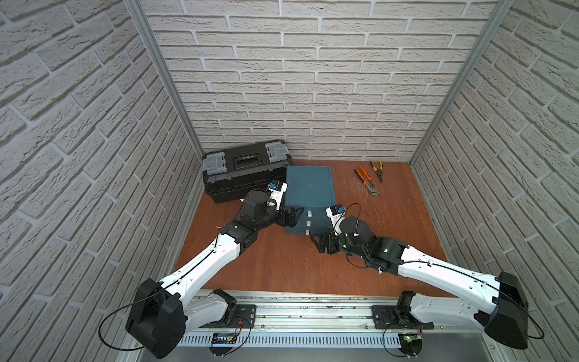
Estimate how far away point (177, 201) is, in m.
1.014
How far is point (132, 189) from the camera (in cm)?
72.4
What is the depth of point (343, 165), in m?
1.234
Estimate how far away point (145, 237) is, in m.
0.795
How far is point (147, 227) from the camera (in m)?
0.806
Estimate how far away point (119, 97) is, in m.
0.662
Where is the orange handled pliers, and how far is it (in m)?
(367, 180), 1.149 m
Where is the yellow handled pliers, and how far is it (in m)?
(378, 171), 1.186 m
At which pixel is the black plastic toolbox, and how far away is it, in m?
(234, 174), 0.942 m
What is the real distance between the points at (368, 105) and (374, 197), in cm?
44.3
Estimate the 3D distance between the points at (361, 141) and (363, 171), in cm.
16.0
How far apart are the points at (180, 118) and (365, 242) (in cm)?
96.9
